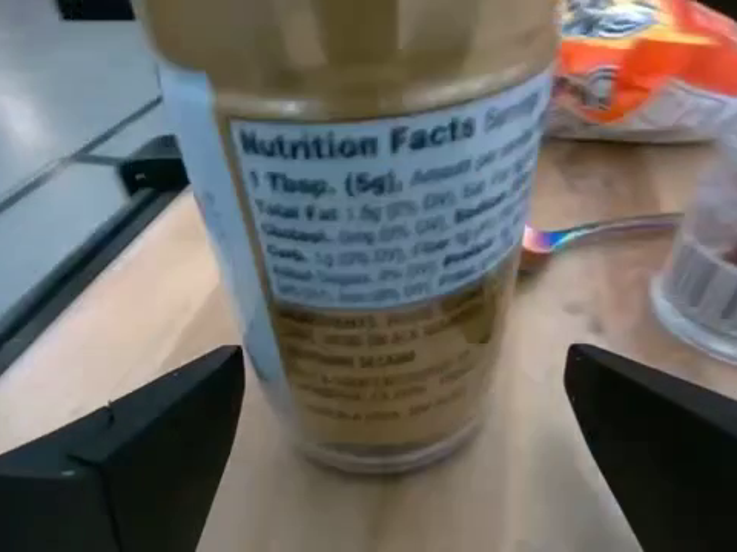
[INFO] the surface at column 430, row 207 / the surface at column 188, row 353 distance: 9.8 centimeters
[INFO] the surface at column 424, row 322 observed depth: 7.4 centimeters
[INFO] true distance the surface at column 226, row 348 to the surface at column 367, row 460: 3.7 centimeters
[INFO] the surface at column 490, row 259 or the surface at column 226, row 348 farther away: the surface at column 226, row 348
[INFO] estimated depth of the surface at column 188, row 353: 13.5 centimeters
